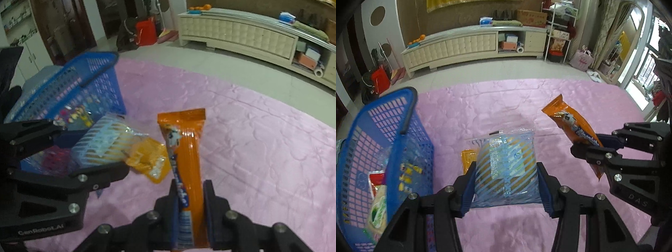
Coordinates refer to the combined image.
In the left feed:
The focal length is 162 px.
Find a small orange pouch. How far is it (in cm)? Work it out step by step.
Position in the image: (151, 159)
Edge pixels: (140, 173), (160, 142)
Size in the image = sqrt((160 - 140)^2 + (173 - 142)^2) = 37 px
Real size ≈ 5.5 cm
Depth = focal length * real size / size in the image = 162 * 5.5 / 37 = 24.1 cm
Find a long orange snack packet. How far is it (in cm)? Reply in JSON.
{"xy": [188, 153], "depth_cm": 9.5}
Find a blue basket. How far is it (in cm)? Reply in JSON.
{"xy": [85, 87], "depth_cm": 16.4}
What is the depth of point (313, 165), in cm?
20.6
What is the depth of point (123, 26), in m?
1.29
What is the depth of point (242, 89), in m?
0.32
